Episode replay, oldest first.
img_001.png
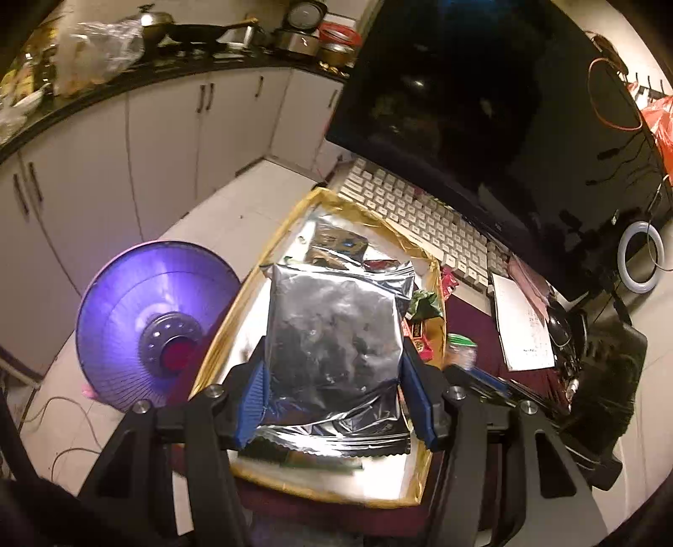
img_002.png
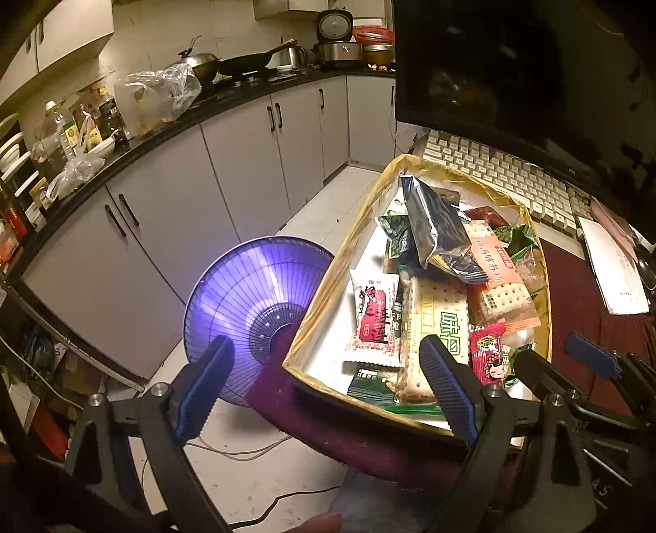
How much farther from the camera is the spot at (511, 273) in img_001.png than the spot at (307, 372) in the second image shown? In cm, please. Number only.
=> 23.0
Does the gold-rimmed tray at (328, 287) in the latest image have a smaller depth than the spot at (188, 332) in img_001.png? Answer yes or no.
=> Yes
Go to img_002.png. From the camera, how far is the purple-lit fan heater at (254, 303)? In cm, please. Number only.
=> 50.8
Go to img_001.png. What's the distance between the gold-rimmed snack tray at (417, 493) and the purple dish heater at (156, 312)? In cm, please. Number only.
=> 49.8
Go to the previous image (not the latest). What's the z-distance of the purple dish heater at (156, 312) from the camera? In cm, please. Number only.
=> 41.1
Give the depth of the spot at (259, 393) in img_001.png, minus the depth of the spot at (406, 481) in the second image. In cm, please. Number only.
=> -3.1
